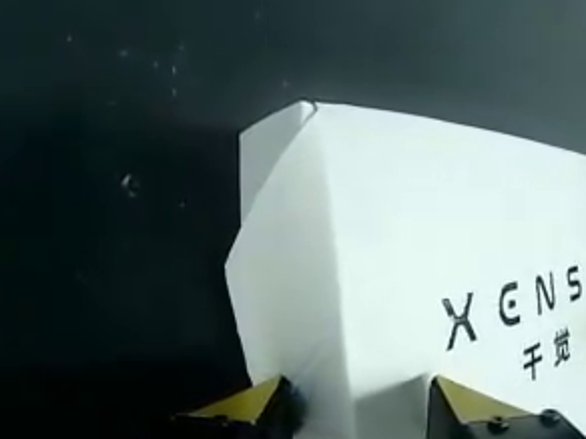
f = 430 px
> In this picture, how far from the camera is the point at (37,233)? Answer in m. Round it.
0.11 m
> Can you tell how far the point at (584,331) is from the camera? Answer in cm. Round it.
17 cm
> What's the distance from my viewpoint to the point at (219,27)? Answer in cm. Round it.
13 cm
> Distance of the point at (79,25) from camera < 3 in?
nope
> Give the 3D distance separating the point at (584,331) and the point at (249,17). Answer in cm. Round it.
21 cm
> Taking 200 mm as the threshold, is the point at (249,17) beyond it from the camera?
nope
